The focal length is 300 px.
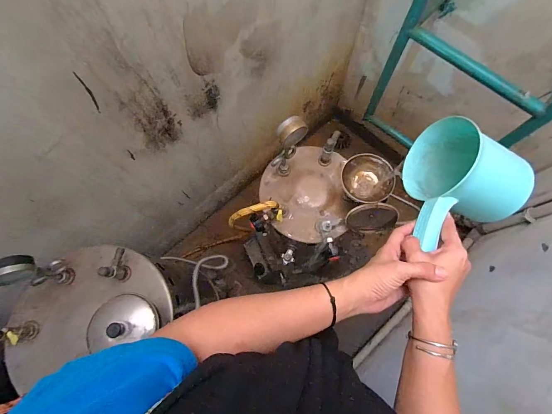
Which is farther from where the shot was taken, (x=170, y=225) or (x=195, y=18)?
(x=170, y=225)

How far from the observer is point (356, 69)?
3.968 ft

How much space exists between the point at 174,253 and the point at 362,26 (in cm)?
114.4

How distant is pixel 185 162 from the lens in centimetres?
95.9

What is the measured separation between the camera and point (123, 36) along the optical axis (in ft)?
1.670

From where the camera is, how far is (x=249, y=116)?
1004 mm

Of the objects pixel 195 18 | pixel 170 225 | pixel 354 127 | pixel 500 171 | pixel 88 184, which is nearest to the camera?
pixel 500 171

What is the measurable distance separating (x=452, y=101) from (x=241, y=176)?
2.753ft

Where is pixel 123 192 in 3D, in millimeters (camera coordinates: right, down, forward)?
(-417, -40, 823)

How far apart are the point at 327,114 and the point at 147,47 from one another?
3.290 ft

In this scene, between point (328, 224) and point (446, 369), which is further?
point (328, 224)

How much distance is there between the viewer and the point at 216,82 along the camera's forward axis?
2.481 feet

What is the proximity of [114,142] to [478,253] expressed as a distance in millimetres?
1218

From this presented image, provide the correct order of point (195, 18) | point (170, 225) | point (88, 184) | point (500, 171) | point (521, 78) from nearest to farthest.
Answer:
point (500, 171)
point (195, 18)
point (88, 184)
point (521, 78)
point (170, 225)

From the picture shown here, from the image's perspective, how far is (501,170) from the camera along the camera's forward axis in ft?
1.555

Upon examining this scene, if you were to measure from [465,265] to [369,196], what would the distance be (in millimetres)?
290

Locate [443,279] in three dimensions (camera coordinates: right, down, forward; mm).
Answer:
(196, 86, 353)

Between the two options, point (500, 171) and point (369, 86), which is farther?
point (369, 86)

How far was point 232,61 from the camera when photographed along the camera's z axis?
2.407 feet

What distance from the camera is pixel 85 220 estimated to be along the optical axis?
0.764 meters

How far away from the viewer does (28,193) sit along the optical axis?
62.3 cm

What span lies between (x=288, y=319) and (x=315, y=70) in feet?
3.271

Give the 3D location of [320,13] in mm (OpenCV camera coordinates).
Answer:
(126, -545, 845)
